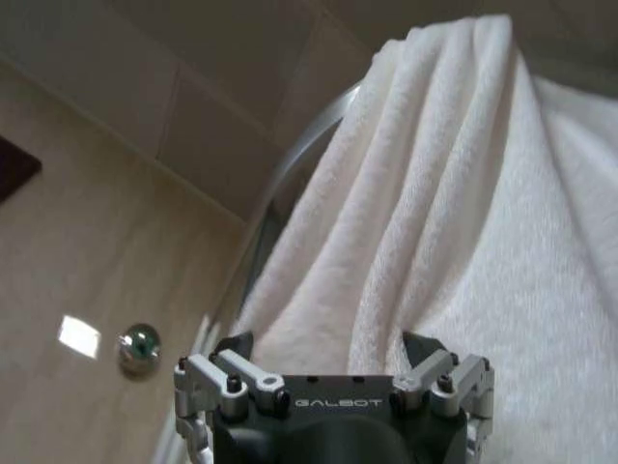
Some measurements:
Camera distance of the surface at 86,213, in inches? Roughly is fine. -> approx. 32 inches
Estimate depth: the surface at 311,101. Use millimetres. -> approx. 874 millimetres
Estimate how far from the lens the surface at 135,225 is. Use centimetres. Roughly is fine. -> approx. 88 centimetres
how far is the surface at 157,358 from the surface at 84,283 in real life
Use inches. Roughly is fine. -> approx. 9 inches
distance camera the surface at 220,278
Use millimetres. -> approx. 942 millimetres
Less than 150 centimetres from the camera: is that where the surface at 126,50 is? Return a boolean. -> true
